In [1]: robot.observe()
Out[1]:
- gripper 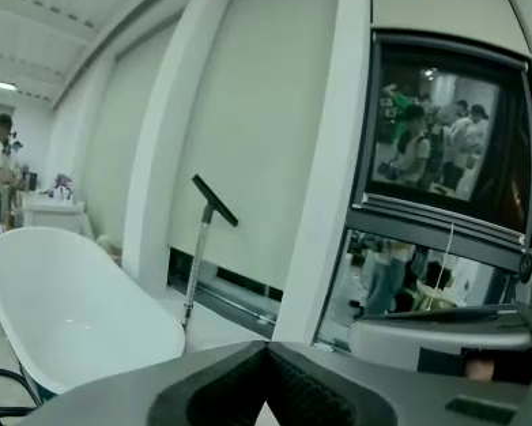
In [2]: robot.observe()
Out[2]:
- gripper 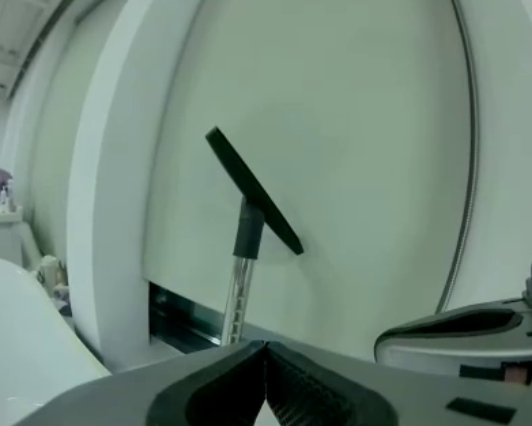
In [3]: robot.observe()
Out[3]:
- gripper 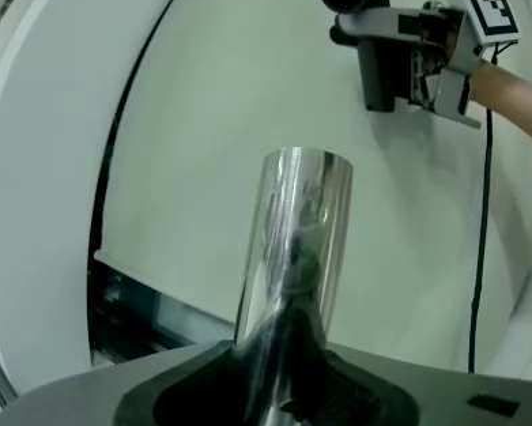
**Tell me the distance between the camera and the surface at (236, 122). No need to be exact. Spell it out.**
Twenty-five centimetres

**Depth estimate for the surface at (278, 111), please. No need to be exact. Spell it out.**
Twenty-four centimetres

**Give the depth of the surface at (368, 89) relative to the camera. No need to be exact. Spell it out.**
Twenty-one centimetres

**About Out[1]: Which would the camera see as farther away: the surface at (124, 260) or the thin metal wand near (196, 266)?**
The surface at (124, 260)

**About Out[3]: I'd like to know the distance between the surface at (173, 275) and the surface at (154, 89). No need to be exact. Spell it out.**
Twenty-nine centimetres

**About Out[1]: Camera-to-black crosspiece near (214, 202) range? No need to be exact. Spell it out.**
Eighty centimetres

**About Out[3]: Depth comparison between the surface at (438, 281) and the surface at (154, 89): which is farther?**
The surface at (154, 89)

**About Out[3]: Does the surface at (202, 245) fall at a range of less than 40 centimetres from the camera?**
Yes

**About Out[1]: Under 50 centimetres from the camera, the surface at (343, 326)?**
No

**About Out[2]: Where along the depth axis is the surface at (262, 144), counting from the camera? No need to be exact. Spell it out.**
Forty-six centimetres

